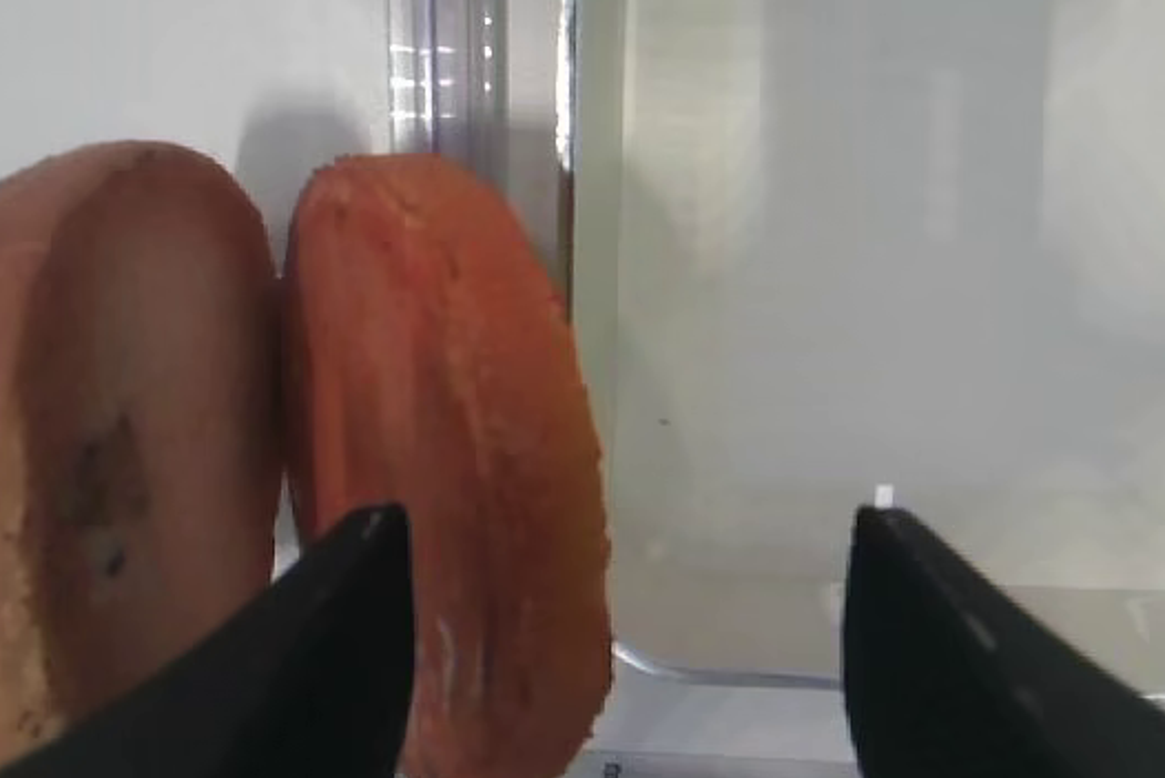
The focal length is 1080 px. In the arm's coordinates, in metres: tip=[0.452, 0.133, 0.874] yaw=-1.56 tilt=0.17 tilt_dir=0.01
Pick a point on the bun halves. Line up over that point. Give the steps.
Bun halves: at (262, 459)
Spot straight below the gripper: (627, 500)
Error right in the image ≈ -0.062 m
Error up in the image ≈ -0.013 m (measured in the arm's xy plane; from this camera angle, the point appears above the landing spot)
Image right, in the arm's axes = (cos(yaw), sin(yaw)) = (cos(-1.56), sin(-1.56)) = (0.011, -1.000)
Image up, in the arm's axes = (-sin(yaw), cos(yaw)) = (1.000, 0.011)
Move = error right * image right + error up * image up = -0.062 * (0.011, -1.000) + (-0.013) * (1.000, 0.011) = (-0.014, 0.062) m
Goal = tip + move = (0.452, 0.133) + (-0.014, 0.062) = (0.438, 0.195) m
Length of the move = sqrt((-0.014)^2 + 0.062^2) = 0.064 m
Lined up already (within 0.02 m)? 0.064 >= 0.02, so no
